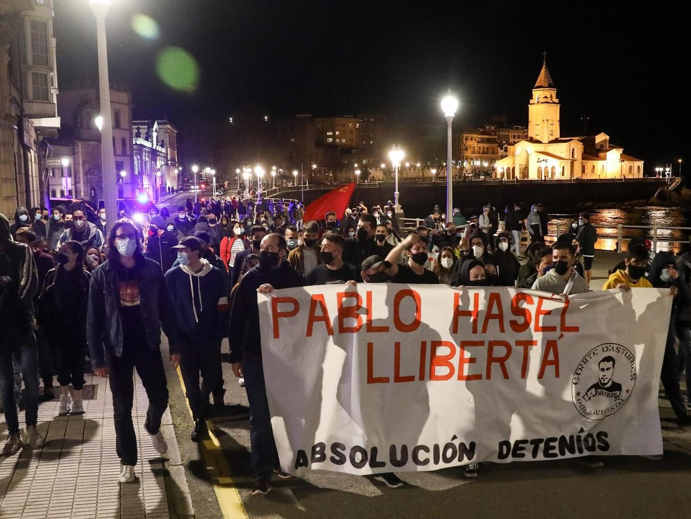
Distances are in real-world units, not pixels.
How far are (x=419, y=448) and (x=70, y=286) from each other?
409 centimetres

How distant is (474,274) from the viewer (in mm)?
6322

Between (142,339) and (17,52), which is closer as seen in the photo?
(142,339)

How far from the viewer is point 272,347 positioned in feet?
17.5

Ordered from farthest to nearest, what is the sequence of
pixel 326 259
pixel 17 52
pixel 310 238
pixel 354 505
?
pixel 17 52 > pixel 310 238 > pixel 326 259 > pixel 354 505

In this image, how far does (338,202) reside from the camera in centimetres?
1229

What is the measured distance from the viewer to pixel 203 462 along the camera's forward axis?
6.03 metres

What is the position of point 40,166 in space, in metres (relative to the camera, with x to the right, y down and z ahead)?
(-16.75, -5.10, 40.97)

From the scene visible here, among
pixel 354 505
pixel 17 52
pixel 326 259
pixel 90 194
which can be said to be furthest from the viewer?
pixel 90 194

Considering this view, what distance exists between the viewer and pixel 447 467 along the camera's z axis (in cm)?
547

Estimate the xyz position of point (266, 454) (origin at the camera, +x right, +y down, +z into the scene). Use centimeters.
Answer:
(-57, 141, 533)

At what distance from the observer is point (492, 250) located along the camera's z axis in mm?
10816

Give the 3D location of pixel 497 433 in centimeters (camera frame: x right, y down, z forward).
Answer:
(116, 133, 552)

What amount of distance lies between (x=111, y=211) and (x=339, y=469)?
6.64m

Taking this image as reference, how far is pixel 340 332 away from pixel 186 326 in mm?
1819

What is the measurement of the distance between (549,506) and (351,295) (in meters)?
2.04

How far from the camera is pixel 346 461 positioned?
5318mm

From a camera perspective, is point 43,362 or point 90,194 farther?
point 90,194

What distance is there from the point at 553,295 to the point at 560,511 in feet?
5.54

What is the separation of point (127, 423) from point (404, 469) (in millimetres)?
2113

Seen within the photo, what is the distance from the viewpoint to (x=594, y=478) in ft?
18.0

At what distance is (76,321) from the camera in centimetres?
755

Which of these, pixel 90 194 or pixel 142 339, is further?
pixel 90 194
